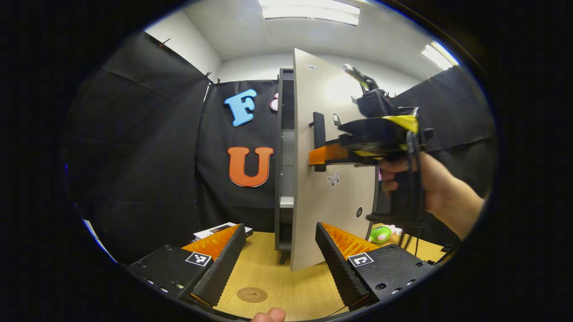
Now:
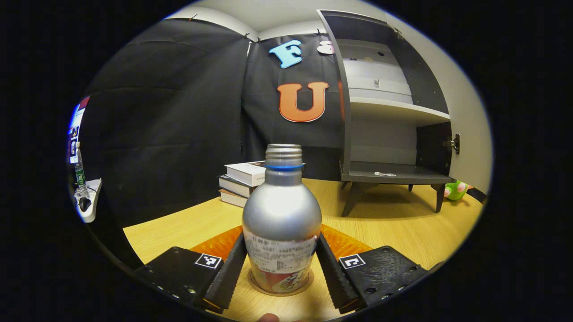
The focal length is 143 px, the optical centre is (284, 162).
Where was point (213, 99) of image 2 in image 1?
[171, 159]
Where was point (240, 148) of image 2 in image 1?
[196, 206]
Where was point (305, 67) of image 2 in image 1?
[255, 127]
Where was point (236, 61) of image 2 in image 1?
[192, 109]
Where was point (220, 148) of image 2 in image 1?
[179, 206]
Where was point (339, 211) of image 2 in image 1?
[277, 260]
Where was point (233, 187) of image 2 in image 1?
hidden
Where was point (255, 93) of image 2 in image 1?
[207, 153]
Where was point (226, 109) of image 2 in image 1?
[182, 168]
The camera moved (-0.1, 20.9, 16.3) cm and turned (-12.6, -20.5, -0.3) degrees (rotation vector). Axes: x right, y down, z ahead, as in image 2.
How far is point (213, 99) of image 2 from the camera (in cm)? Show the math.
Same point in image 1: (171, 159)
Lens distortion: too large to triangulate
Depth by eye ≈ 65.8 cm
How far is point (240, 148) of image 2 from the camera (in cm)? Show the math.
Same point in image 1: (196, 206)
Lens distortion: too large to triangulate
Depth by eye ≈ 81.2 cm
